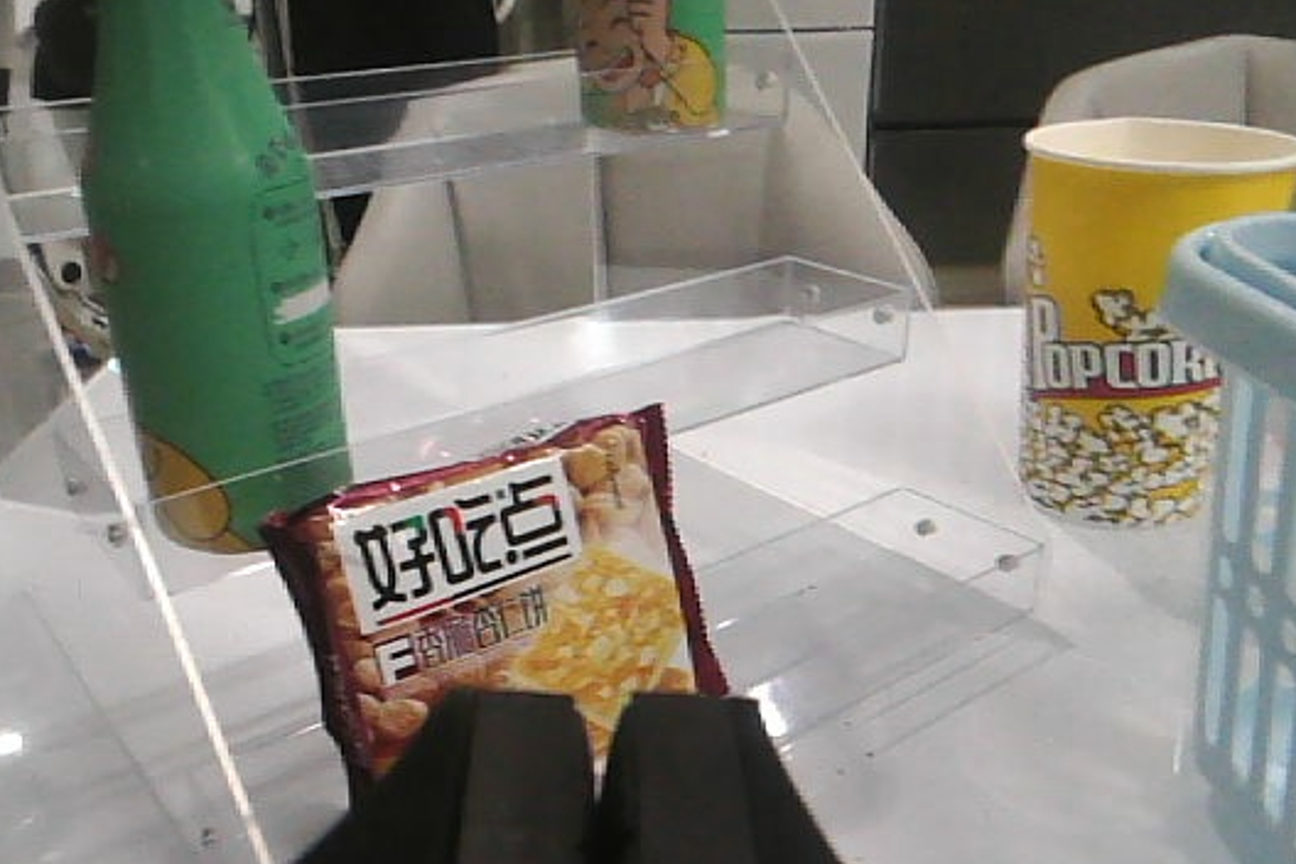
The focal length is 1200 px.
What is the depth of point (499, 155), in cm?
48.5
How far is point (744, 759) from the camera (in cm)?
10.2
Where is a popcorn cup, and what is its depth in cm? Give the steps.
Location: (1118, 393)
Opposite edges: (1162, 522), (1168, 122)
Apparent size = √((1168 − 1162)² + (522 − 122)²) = 400 px
True size ≈ 19.3 cm
Distance from the camera = focal length × true size ÷ apparent size = 1200 × 19.3 ÷ 400 = 57.9 cm
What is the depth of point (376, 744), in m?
0.356
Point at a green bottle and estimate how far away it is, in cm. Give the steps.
Location: (204, 227)
Opposite edges: (94, 271), (322, 240)
Apparent size = √((322 − 94)² + (271 − 240)²) = 230 px
True size ≈ 6.6 cm
Distance from the camera = focal length × true size ÷ apparent size = 1200 × 6.6 ÷ 230 = 34.4 cm
